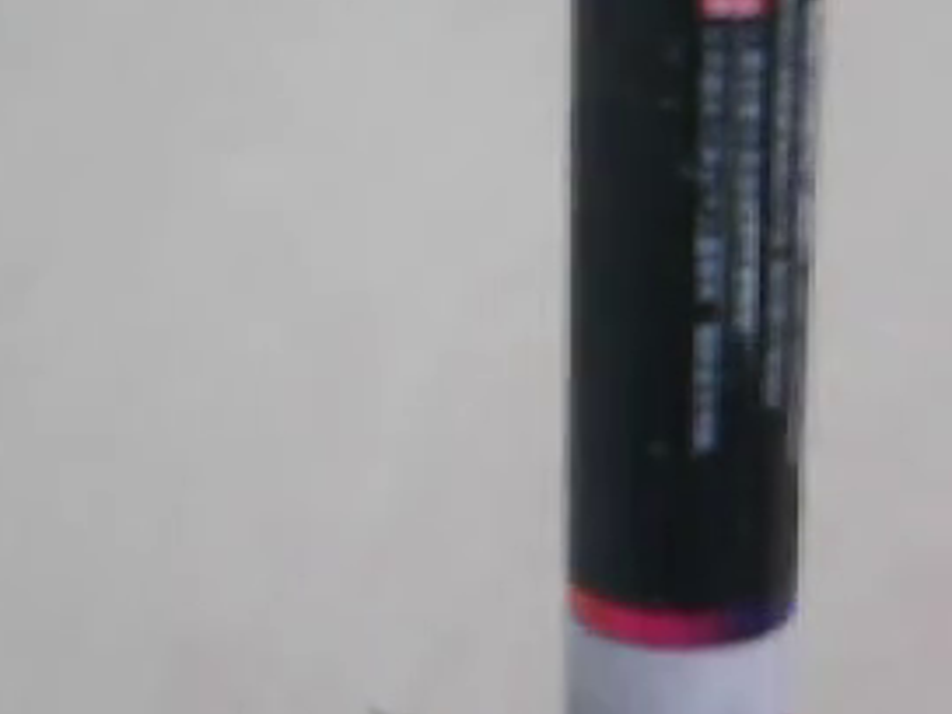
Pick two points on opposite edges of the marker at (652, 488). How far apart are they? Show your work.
Physical size ≈ 1.3 cm
Endpoints: (567, 488), (798, 490)
Apparent size = √((798 − 567)² + (490 − 488)²) = 231 px
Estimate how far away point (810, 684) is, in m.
0.221
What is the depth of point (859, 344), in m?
0.217
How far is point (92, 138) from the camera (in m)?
0.243
